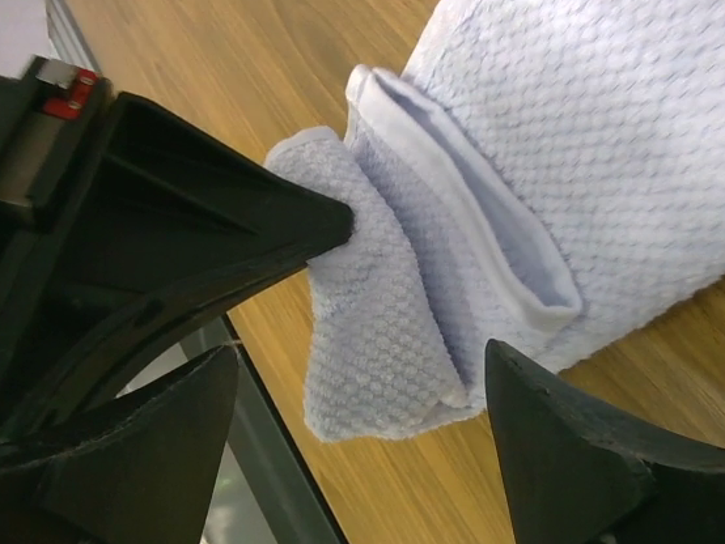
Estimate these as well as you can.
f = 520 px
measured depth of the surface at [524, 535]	109 millimetres
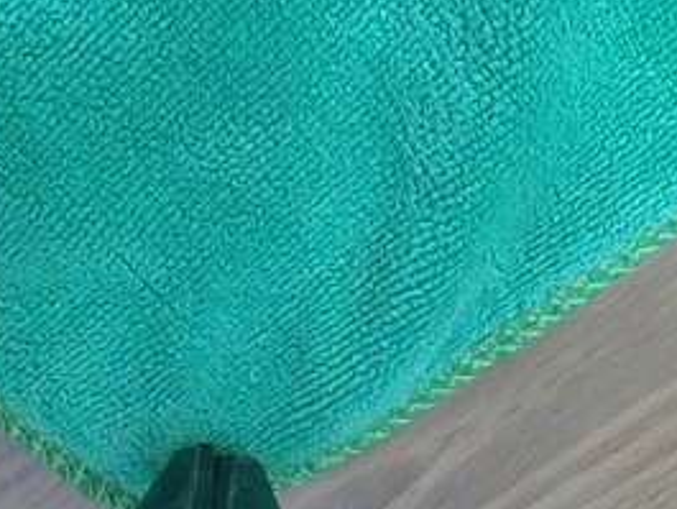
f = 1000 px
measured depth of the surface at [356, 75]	121 millimetres
